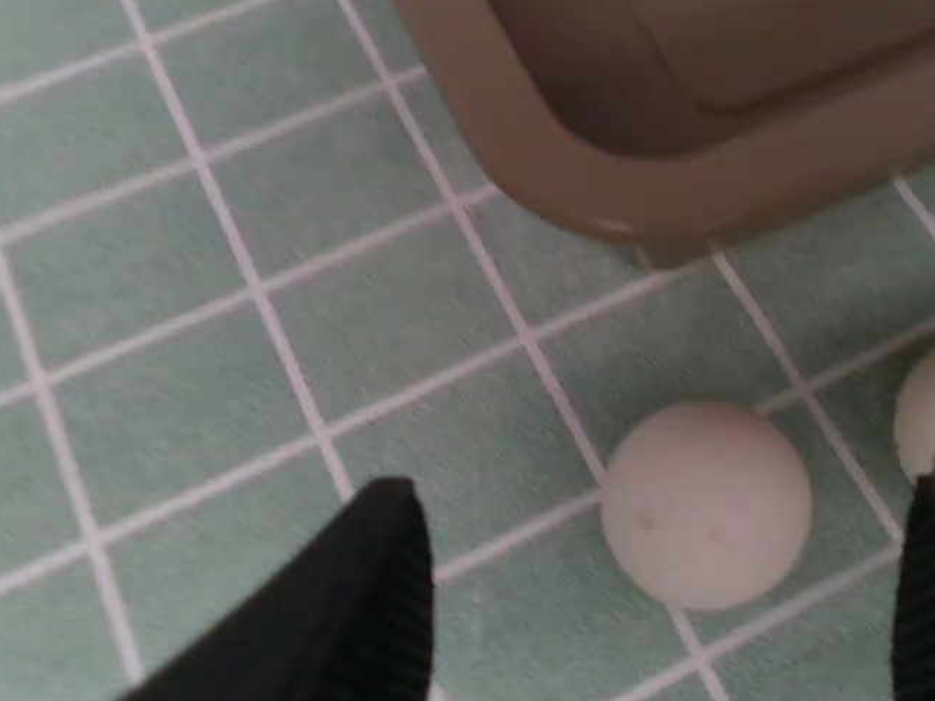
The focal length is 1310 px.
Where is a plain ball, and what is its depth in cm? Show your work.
Position in the image: (707, 491)
Endpoints: (602, 500), (811, 511)
Size in pixels = sqrt((811 - 602)**2 + (511 - 500)**2) = 209 px
True size ~ 3.8 cm
Depth = focal length * true size / size in pixels = 1310 * 3.8 / 209 = 23.8 cm
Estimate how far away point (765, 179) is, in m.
0.204
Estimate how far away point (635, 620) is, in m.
0.256
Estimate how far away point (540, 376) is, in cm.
28.0
